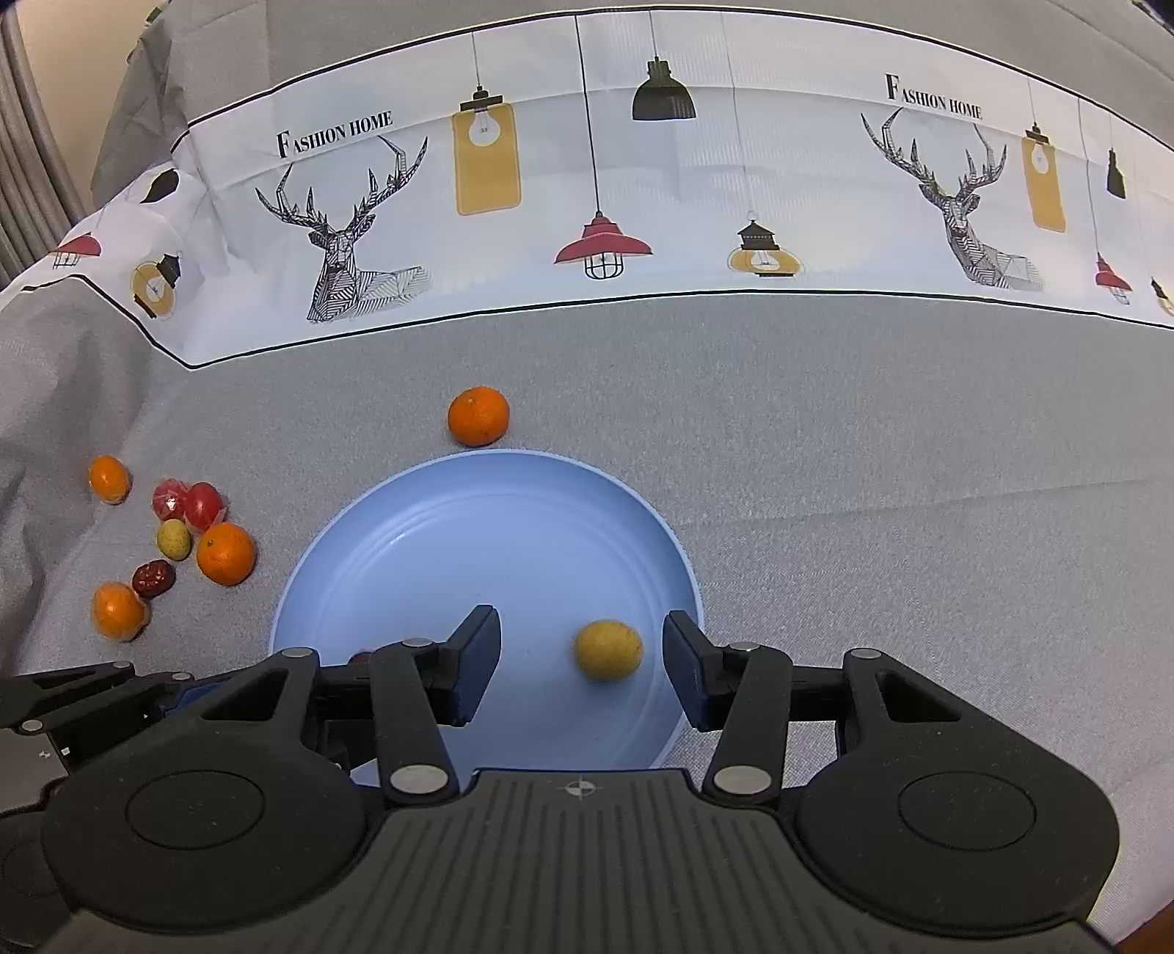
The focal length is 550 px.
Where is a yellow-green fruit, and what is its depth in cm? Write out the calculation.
Location: (609, 650)
Opposite edges: (574, 650), (643, 650)
Span in pixels = 643 - 574 = 69 px
Real span ≈ 2.8 cm
Distance = focal length * real span / span in pixels = 550 * 2.8 / 69 = 22.3 cm
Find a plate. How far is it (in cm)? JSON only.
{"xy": [544, 538], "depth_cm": 27.2}
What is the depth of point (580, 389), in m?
0.35
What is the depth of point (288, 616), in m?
0.24
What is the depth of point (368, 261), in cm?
46.1
